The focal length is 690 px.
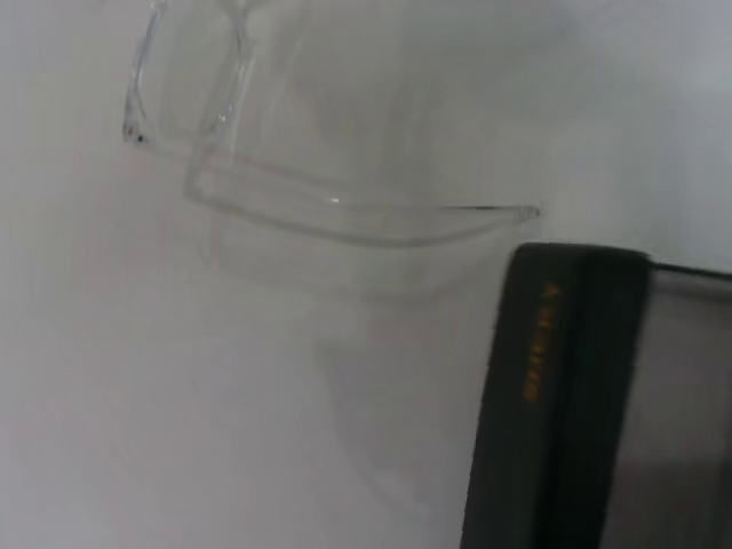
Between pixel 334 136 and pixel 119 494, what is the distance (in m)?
0.190

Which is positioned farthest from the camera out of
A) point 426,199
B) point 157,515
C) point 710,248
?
point 157,515

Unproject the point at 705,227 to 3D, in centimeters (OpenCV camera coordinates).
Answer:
(10.8, -1.6, 22.0)

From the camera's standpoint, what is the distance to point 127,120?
0.327m

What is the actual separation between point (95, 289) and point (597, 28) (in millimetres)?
244

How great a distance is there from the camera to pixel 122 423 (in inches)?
12.71

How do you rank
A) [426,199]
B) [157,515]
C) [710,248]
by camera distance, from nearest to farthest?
[710,248] < [426,199] < [157,515]

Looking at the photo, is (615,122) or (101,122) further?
(101,122)

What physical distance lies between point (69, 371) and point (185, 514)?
0.092 metres

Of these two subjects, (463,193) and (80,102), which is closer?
(463,193)

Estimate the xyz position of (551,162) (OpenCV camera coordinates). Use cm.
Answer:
(6.6, -4.0, 24.0)

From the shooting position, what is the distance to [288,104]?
0.947 ft

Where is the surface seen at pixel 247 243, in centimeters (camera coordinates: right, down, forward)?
(-4.7, -1.5, 29.6)

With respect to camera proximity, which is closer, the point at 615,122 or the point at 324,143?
the point at 615,122

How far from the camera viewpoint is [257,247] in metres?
0.294

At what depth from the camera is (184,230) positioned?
0.311 metres

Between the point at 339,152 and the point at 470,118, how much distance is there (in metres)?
0.055

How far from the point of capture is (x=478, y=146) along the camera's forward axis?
25.1 centimetres

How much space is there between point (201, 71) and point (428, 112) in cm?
11.1

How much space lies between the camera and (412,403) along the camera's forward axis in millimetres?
260

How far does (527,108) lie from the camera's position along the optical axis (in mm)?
244

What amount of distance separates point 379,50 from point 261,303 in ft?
0.368

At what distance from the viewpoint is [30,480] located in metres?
0.346
